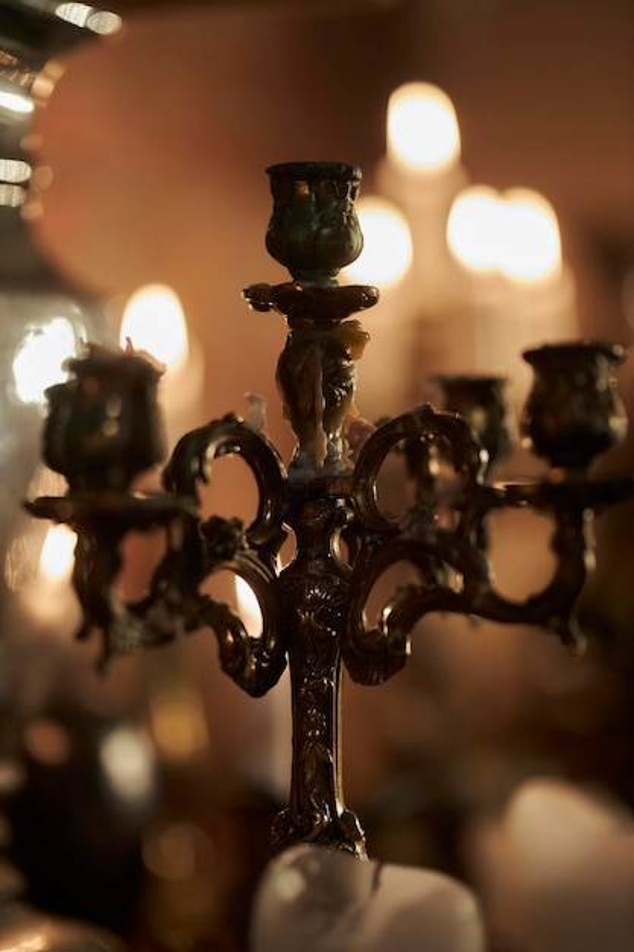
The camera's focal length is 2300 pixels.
Jaw opening for the candle cup located at (573, 402)? Use cm. Number only.
3.2

What gripper opening do I need for the green patina candle cup located at (104, 422)? Use cm. Number only.
2.9

Tell me the distance from the viewpoint to the curved metal arm located at (256, 460). Use cm. Number only.
61.3

Judging from the image, how far is the candle cup located at (573, 402) from the green patina candle cup located at (104, 422)? Use cm. Number only.
11.7

